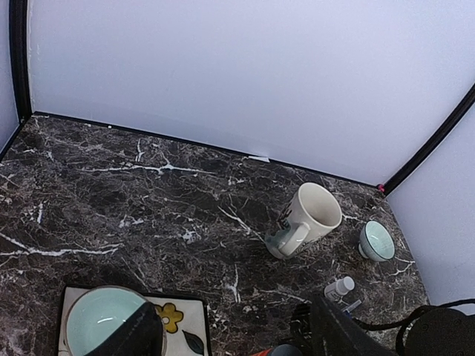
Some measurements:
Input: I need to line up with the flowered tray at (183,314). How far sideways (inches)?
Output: left 2.8
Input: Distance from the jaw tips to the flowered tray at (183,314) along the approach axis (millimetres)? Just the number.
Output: 156
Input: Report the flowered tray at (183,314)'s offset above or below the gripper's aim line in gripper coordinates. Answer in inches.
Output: down 8.8
